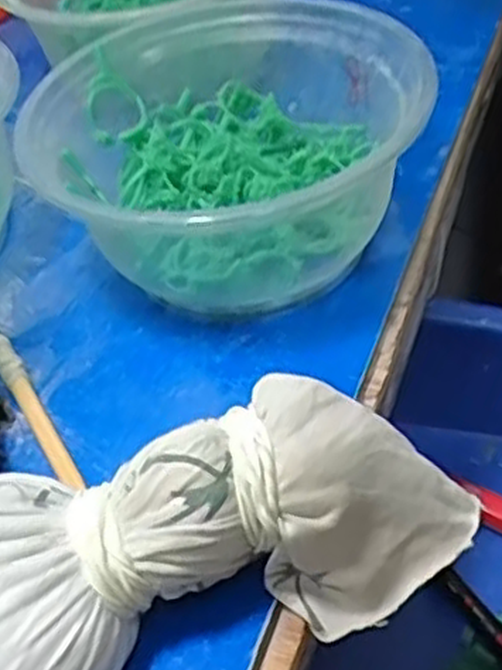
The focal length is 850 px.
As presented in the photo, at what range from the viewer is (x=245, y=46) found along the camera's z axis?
13.16 inches

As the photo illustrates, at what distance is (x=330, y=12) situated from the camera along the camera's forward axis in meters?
0.319

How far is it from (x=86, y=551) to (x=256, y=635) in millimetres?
50

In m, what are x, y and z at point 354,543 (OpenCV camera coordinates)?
(0.026, 0.052, 0.209)

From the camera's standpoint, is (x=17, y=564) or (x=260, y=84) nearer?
(x=17, y=564)

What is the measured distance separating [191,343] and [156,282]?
0.024 metres

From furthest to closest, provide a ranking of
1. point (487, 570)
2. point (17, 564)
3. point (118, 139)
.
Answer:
1. point (487, 570)
2. point (118, 139)
3. point (17, 564)

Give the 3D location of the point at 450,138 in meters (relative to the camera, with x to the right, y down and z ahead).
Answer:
(0.082, -0.081, 0.357)

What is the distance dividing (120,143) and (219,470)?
16.5cm

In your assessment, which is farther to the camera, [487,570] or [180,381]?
[487,570]

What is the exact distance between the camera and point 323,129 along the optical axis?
1.046 ft

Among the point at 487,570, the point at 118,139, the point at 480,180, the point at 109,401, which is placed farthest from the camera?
the point at 480,180

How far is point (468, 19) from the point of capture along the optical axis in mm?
424

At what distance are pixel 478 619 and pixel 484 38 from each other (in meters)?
0.266

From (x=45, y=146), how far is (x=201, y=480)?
15.1 cm

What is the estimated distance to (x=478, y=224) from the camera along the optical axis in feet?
3.061

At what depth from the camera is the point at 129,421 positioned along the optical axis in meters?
0.267

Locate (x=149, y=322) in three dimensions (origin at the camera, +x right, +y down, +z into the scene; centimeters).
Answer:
(-3.6, -0.4, 29.9)

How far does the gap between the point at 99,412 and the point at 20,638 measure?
0.338 ft

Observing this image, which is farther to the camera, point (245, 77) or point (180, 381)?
point (245, 77)

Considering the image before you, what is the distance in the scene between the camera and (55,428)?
26.7cm

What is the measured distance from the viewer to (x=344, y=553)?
8.20 inches

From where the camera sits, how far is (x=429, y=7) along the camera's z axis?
440 millimetres
